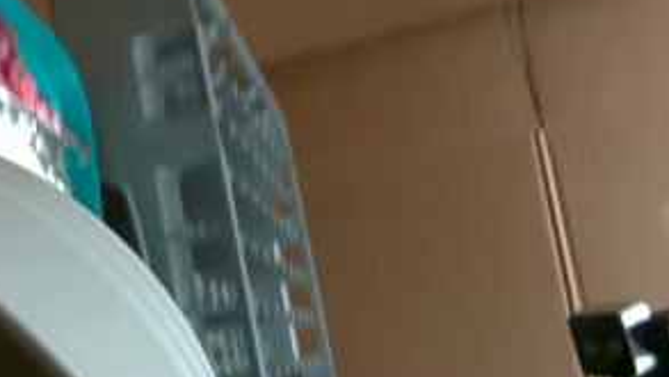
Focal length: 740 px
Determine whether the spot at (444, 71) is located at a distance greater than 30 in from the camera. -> Yes.
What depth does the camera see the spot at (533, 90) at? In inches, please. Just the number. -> 45.8
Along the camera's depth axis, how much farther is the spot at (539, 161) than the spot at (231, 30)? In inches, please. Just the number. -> 17.4
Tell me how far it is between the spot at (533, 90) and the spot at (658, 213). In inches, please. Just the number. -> 9.8
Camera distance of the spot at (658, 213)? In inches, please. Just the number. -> 43.6
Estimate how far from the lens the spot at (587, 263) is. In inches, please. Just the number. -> 43.1
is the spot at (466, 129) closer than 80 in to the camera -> Yes.
